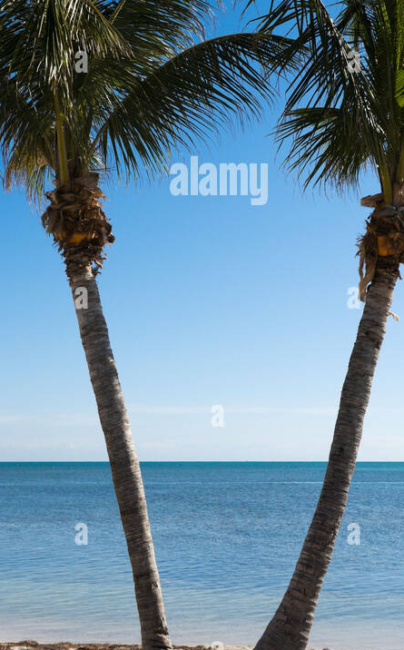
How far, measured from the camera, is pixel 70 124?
320 inches

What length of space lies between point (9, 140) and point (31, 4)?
1.45 metres

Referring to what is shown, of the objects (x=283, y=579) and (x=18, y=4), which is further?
(x=283, y=579)

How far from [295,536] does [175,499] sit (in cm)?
2750

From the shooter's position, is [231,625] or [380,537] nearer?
[231,625]

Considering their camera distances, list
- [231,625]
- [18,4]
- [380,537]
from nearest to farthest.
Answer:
[18,4]
[231,625]
[380,537]

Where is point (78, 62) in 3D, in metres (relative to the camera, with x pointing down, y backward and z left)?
(-2.45, -7.86, 1.15)

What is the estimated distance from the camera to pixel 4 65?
26.0ft

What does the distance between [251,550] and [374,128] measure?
2084 cm

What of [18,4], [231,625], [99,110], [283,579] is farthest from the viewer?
[283,579]

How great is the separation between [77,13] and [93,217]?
73.5 inches

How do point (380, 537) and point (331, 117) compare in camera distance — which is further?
point (380, 537)

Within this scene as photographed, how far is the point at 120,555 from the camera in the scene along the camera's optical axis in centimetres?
2500

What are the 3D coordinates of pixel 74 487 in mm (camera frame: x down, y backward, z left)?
(14658, -81618, 11595)

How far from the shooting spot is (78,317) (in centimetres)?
804

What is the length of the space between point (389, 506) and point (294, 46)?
1939 inches

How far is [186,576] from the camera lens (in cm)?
2113

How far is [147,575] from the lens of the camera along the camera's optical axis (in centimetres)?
795

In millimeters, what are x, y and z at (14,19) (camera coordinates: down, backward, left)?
(-2742, -7537, 1684)

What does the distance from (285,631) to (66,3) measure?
5.71 m

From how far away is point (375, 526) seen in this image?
124 ft

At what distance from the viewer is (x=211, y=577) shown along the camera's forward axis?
68.6 feet

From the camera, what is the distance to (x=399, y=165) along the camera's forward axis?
810 cm
